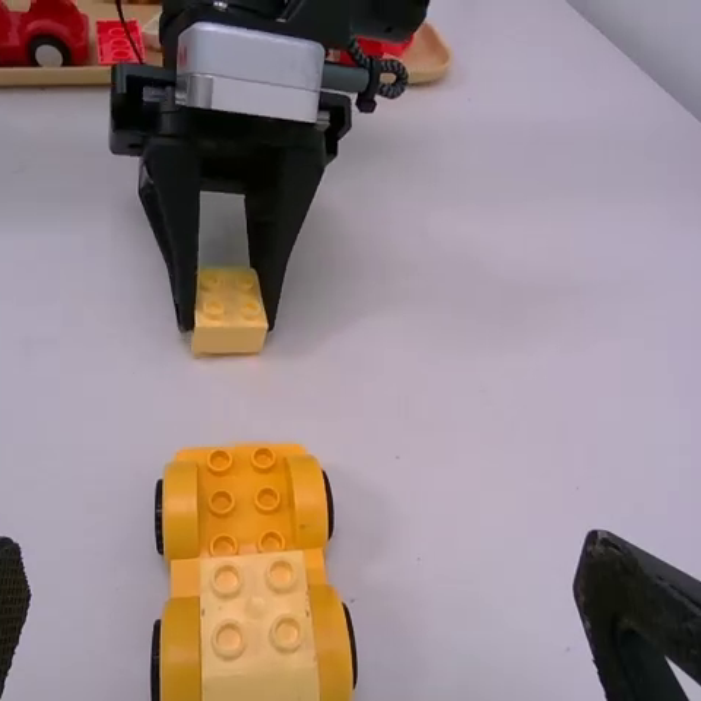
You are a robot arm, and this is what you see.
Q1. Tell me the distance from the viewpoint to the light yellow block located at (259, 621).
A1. The light yellow block located at (259, 621) appears at a camera distance of 16.2 centimetres.

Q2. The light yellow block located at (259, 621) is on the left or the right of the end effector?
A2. From the hand's current position, the light yellow block located at (259, 621) is to the left.

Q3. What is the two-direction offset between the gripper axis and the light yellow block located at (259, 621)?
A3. The sideways and vertical offset from the gripper's axis to the light yellow block located at (259, 621) is 1.1 centimetres to the left and 6.6 centimetres down.

